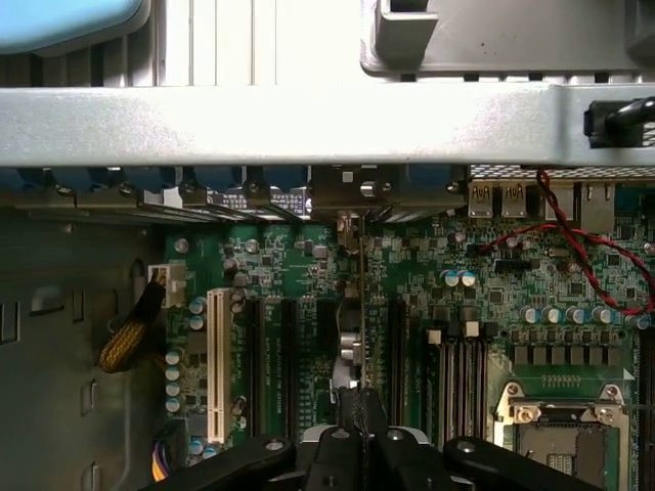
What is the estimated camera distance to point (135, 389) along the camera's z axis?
0.718ft

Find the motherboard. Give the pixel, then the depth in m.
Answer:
(409, 277), 0.234 m

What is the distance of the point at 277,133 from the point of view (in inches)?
3.29

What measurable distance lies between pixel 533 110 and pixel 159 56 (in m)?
0.249

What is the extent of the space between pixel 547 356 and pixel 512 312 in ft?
0.102

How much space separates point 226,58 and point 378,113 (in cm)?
20.9

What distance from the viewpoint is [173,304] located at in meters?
0.224

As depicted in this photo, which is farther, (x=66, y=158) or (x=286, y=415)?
(x=286, y=415)

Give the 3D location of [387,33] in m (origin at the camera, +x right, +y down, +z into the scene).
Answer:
(0.034, -0.121, 0.222)

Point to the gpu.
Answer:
[355,308]

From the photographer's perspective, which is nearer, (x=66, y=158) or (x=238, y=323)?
(x=66, y=158)

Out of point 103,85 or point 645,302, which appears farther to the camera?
point 103,85

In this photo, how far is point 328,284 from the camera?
23.6 cm

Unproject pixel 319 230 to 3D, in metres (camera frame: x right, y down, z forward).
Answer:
(-0.004, -0.011, 0.236)

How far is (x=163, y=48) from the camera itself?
0.256 m

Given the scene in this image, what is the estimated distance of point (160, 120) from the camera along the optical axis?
0.276 feet

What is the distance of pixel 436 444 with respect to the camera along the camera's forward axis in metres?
0.230

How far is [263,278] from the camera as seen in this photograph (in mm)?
238

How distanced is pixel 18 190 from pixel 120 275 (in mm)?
86
